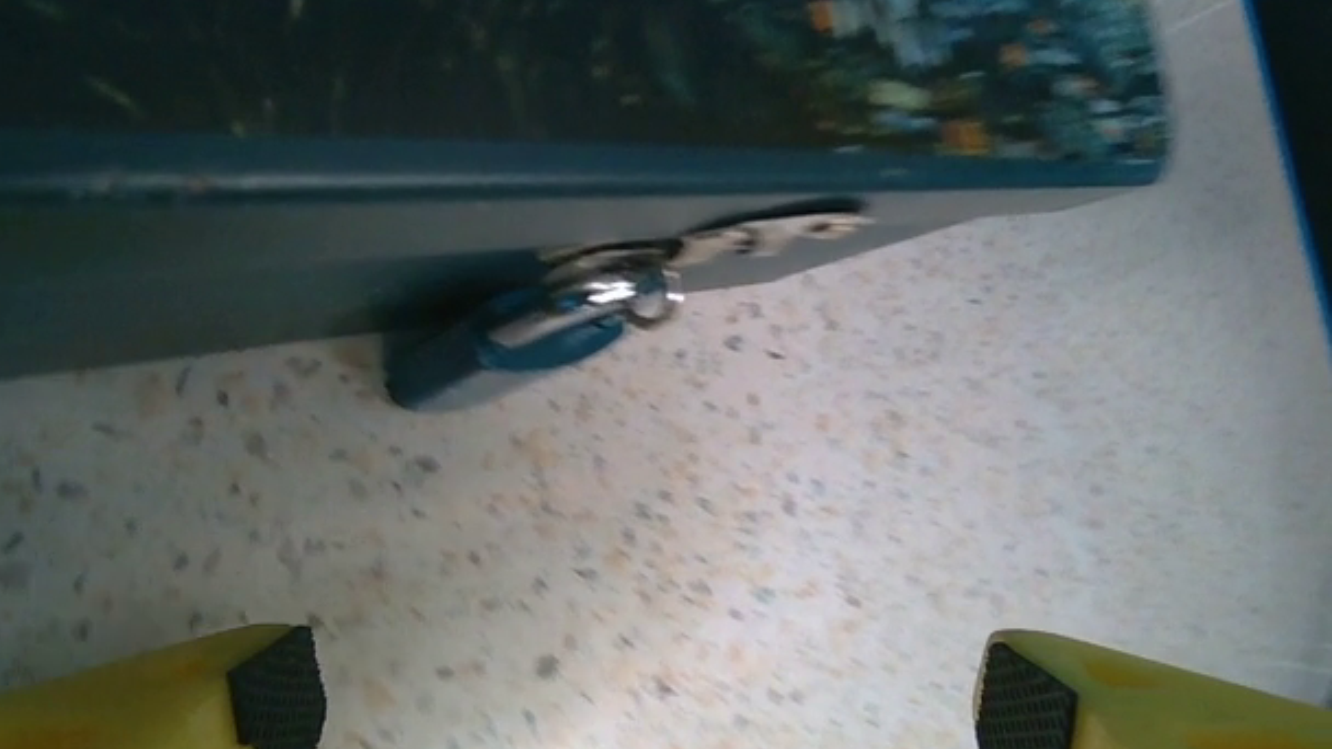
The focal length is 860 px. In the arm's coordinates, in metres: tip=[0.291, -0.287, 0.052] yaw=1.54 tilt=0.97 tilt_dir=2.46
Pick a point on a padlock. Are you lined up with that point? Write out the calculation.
Padlock: pixel (467, 351)
Where the gripper would land if lowered straight down: (463, 648)
Offset right in the picture ≈ -0.015 m
Offset up in the picture ≈ 0.037 m
Picture right, in the arm's axes = (cos(yaw), sin(yaw)) = (cos(1.54), sin(1.54)) = (0.031, 1.000)
Picture up, in the arm's axes = (-sin(yaw), cos(yaw)) = (-1.000, 0.031)
Move = offset right × picture right + offset up × picture up = -0.015 × (0.031, 1.000) + 0.037 × (-1.000, 0.031) = (-0.037, -0.014) m
New position = tip + move = (0.291, -0.287) + (-0.037, -0.014) = (0.254, -0.301) m
Length of the move = √((-0.037)² + (-0.014)²) = 0.040 m
Lined up (within 0.02 m)? 0.040 ≥ 0.02, so no
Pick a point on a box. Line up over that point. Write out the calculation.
Box: pixel (259, 252)
Where the gripper would land if lowered straight down: (463, 648)
Offset right in the picture ≈ -0.052 m
Offset up in the picture ≈ 0.028 m
Picture right, in the arm's axes = (cos(yaw), sin(yaw)) = (cos(1.54), sin(1.54)) = (0.031, 1.000)
Picture up, in the arm's axes = (-sin(yaw), cos(yaw)) = (-1.000, 0.031)
Move = offset right × picture right + offset up × picture up = -0.052 × (0.031, 1.000) + 0.028 × (-1.000, 0.031) = (-0.030, -0.051) m
New position = tip + move = (0.291, -0.287) + (-0.030, -0.051) = (0.261, -0.338) m
Length of the move = √((-0.030)² + (-0.051)²) = 0.059 m
Lined up to begin with (within 0.02 m)? 0.059 ≥ 0.02, so no
